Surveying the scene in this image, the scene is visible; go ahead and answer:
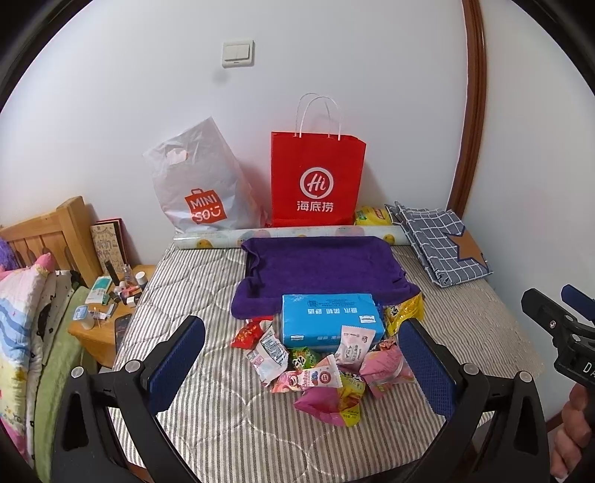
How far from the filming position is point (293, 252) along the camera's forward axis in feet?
1.829

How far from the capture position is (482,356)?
0.316 meters

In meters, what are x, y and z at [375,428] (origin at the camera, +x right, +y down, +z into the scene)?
(0.102, 0.243, 0.237)

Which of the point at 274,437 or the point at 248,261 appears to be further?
the point at 248,261

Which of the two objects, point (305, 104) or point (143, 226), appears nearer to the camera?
point (305, 104)

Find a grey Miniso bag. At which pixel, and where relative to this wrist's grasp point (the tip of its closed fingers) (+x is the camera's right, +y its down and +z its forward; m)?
[200, 185], offset (-0.233, -0.191, 0.345)

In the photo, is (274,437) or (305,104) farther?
(305,104)

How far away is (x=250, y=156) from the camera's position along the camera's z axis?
2.010 ft

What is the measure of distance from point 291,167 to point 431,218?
0.484m

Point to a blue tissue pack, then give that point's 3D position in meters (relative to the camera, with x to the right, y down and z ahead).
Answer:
[330, 321], at (0.043, 0.102, 0.330)

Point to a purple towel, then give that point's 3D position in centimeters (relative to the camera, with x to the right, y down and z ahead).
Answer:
(319, 268), at (3.9, 3.3, 51.8)

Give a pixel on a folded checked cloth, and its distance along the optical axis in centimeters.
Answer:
(442, 245), 58.3 centimeters

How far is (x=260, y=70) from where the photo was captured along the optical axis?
0.471 metres

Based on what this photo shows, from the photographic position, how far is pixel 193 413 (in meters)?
0.236

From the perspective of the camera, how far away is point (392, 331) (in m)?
0.373

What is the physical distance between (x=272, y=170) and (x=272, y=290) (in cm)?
28.6

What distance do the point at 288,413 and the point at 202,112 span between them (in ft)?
2.362

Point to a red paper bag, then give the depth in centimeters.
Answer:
(316,185), 56.2 centimeters

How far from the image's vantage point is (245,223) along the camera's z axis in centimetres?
57.3

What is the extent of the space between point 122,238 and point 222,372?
734 millimetres

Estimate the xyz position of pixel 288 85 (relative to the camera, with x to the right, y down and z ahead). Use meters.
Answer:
(-0.038, -0.464, 0.508)

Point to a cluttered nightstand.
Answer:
(108, 308)

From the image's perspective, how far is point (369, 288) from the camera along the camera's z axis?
1.547ft
